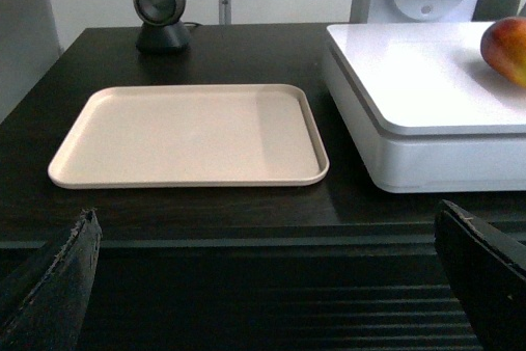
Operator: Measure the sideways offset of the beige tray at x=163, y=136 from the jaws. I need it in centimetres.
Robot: About 9 cm to the left, I think.
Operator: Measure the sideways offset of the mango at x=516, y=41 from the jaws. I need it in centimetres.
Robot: About 27 cm to the right, I think.
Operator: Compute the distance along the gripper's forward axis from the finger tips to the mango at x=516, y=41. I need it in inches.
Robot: 12 in.
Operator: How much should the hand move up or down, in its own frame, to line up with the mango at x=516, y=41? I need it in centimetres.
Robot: The gripper should go 7 cm down.
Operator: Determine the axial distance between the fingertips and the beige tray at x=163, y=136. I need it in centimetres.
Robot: About 36 cm, forward only.
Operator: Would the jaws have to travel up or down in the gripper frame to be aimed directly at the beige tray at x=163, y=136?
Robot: Move down.
